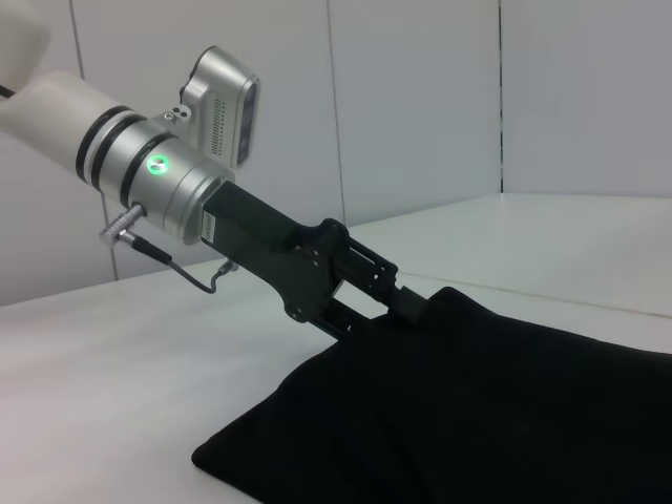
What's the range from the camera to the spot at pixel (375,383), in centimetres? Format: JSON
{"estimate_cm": 41}
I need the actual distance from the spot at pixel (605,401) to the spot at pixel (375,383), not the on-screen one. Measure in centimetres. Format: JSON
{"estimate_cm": 14}
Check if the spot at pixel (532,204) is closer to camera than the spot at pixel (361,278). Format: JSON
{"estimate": false}
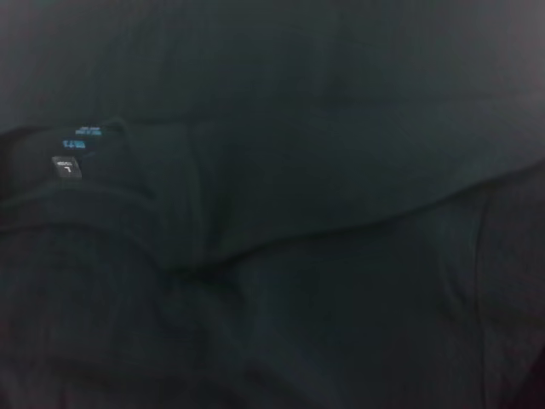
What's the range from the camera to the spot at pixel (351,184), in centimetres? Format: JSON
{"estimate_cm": 25}
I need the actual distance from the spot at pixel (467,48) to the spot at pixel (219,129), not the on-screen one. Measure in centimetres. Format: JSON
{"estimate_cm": 14}
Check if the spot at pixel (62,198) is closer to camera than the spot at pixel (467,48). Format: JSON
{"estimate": false}
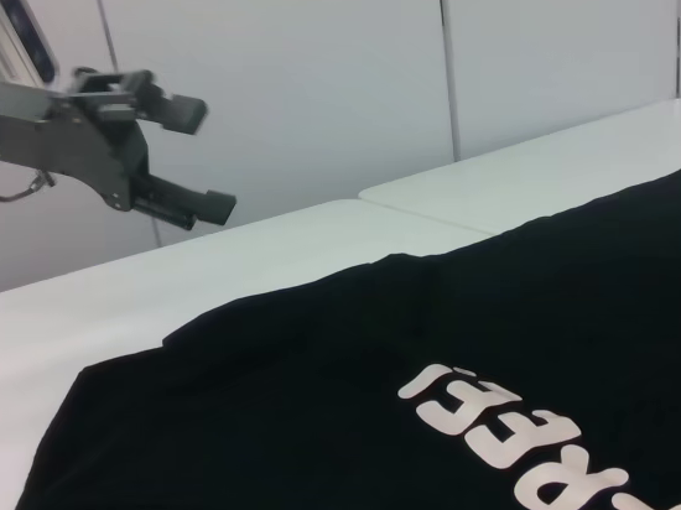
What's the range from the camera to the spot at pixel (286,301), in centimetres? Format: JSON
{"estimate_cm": 56}
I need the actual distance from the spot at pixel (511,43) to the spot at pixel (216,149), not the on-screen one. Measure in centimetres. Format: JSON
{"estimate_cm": 42}
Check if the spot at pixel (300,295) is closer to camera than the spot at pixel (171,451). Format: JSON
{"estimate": false}
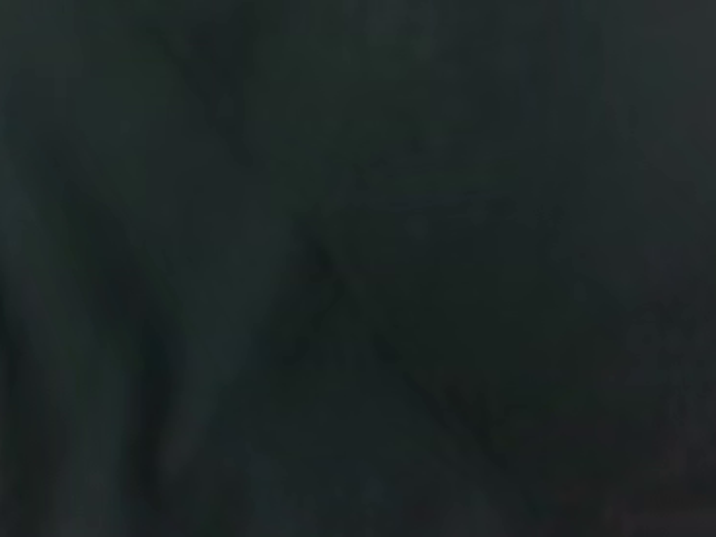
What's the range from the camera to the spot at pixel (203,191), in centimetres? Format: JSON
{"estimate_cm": 22}
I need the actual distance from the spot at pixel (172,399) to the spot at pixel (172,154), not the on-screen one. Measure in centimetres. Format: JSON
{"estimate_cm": 5}
